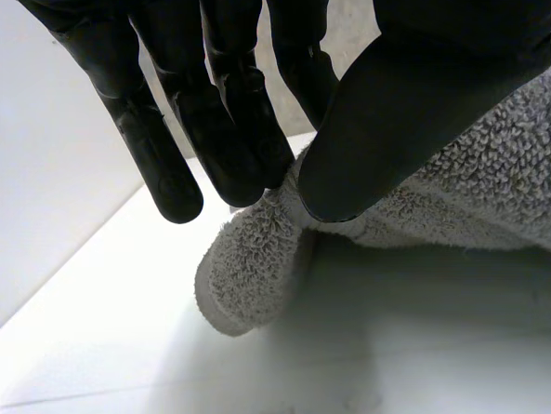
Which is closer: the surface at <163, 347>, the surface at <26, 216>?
The surface at <163, 347>
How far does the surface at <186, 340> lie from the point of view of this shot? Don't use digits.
Nine inches
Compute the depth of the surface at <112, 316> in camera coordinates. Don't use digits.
Eleven inches
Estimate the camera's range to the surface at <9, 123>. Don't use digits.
Fifteen inches
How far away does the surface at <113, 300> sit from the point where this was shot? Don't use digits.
Twelve inches
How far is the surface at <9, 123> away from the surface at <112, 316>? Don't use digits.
Ten inches
